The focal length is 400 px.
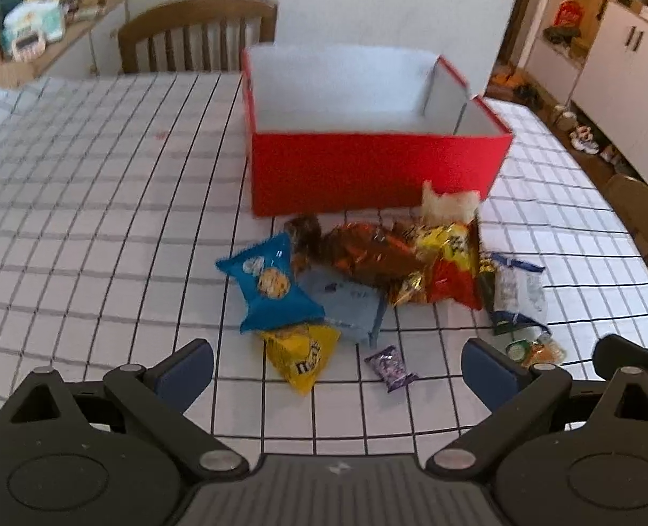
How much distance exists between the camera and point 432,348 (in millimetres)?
334

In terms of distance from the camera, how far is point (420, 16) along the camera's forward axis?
3.606 feet

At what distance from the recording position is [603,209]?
49.4 centimetres

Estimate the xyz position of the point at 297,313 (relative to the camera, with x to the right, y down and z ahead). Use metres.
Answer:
(-0.021, 0.040, 0.312)

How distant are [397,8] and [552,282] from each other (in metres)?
1.080

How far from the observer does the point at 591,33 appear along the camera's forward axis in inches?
82.27

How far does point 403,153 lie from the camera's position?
1.206 ft

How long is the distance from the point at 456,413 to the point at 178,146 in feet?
1.440

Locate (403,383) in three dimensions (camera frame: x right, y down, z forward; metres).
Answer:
(0.062, 0.096, 0.301)

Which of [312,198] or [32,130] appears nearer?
[312,198]

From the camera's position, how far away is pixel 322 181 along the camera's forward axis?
0.383 metres

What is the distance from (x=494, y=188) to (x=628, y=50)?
218.1 centimetres

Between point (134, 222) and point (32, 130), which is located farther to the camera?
point (32, 130)

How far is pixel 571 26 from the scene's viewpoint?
221.7 centimetres

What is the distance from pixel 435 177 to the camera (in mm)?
404

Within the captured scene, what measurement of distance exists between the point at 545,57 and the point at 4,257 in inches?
126.22

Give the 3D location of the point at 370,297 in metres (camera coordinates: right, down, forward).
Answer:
(0.039, 0.029, 0.335)

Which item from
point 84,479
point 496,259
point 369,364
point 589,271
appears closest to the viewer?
point 84,479

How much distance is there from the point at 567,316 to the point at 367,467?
1.305 ft

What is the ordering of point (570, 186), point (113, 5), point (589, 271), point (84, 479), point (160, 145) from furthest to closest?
point (113, 5), point (570, 186), point (160, 145), point (589, 271), point (84, 479)

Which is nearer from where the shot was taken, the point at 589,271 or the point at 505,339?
the point at 505,339

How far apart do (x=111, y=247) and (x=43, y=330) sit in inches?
4.41

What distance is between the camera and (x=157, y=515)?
0.149 feet
